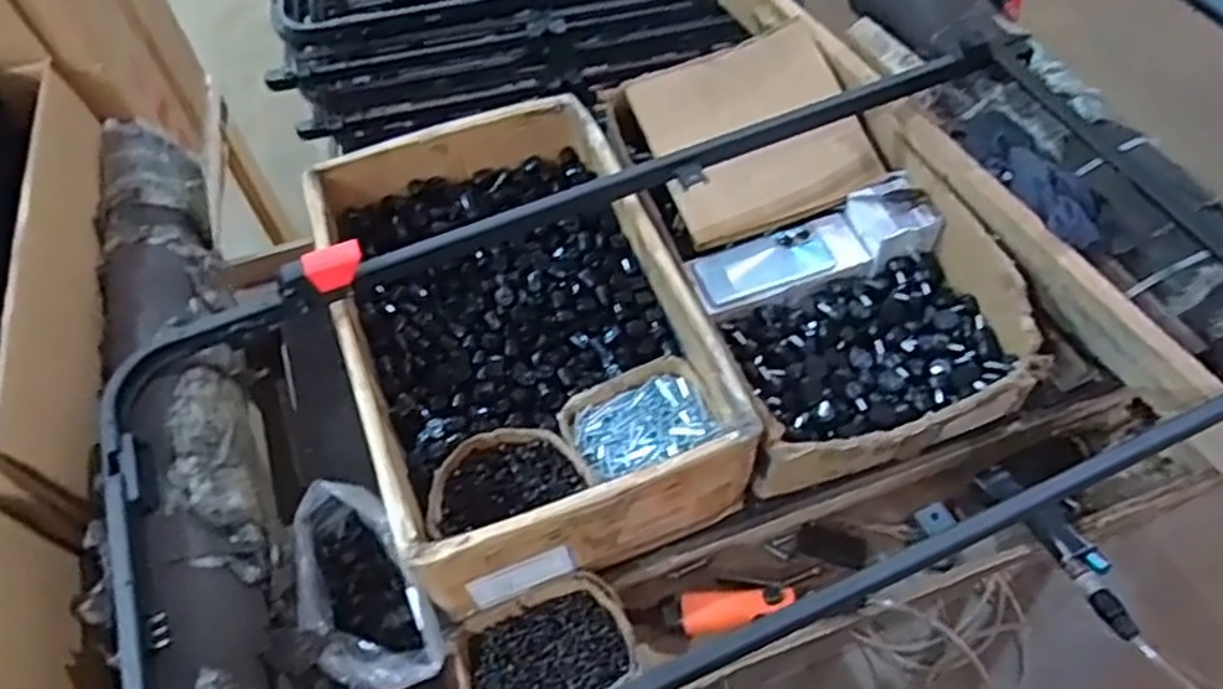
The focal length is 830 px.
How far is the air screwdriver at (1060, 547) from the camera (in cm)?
85.7
